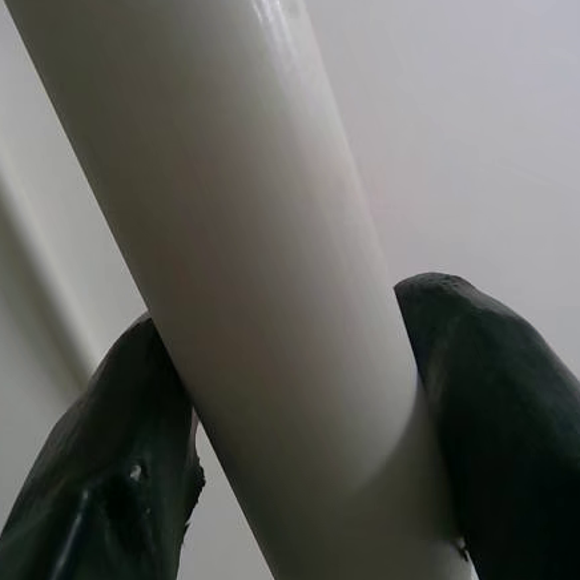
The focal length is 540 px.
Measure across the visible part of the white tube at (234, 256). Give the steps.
True size ≈ 3.0 cm
Endpoints: (145, 298), (362, 198)
Apparent size = √((362 − 145)² + (298 − 198)²) = 239 px
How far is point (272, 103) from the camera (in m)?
0.060
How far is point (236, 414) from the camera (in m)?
0.069
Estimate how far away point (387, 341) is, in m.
0.068
